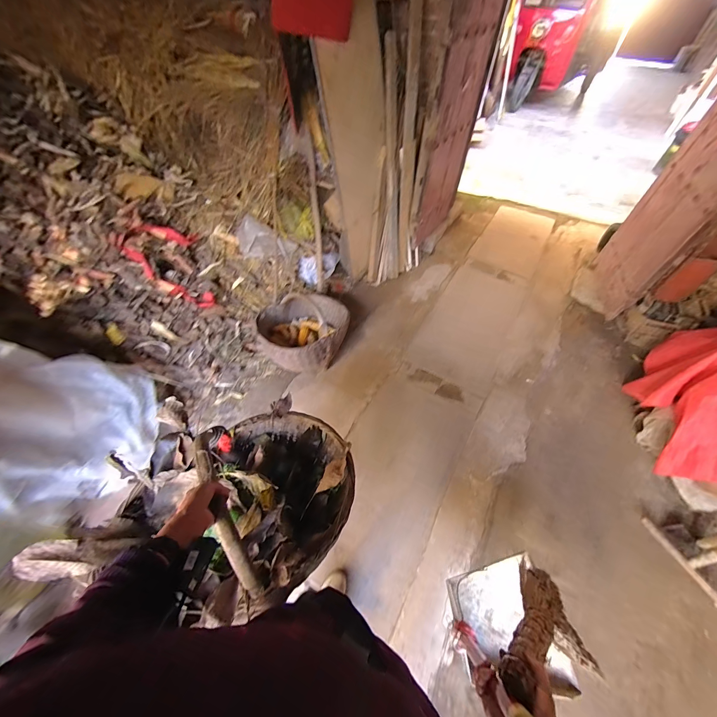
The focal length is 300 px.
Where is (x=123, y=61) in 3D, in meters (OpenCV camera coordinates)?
(-1.122, -1.418, 1.449)

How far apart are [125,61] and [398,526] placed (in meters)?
2.43

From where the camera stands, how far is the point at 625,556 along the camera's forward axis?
1072 mm

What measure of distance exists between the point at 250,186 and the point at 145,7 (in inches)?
32.04

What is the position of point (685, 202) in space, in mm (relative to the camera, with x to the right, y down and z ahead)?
(1419, -678, 1316)

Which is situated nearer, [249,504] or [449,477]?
[249,504]

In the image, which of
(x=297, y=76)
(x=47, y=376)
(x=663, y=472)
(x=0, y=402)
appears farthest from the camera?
(x=297, y=76)

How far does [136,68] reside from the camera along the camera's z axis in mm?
1488

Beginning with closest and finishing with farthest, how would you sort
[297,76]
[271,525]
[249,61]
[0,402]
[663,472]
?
[271,525]
[0,402]
[663,472]
[297,76]
[249,61]

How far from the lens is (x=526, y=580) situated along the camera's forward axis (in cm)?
73.4

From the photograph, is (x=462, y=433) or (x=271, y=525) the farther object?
(x=462, y=433)

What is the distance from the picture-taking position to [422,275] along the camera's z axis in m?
1.95

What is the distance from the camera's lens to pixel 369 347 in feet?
5.40

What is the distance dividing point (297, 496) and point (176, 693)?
50.6cm

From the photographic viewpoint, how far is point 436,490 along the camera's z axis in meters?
1.20

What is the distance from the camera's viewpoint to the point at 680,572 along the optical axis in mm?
1040

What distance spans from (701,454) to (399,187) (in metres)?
1.81

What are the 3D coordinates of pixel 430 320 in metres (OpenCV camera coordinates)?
(0.405, -0.216, 1.716)

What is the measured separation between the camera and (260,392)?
1502 millimetres

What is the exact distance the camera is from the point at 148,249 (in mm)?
1461

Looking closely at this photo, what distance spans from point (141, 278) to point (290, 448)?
1.21 m

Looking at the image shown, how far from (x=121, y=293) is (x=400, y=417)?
1.43 meters

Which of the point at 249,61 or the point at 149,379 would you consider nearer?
the point at 149,379
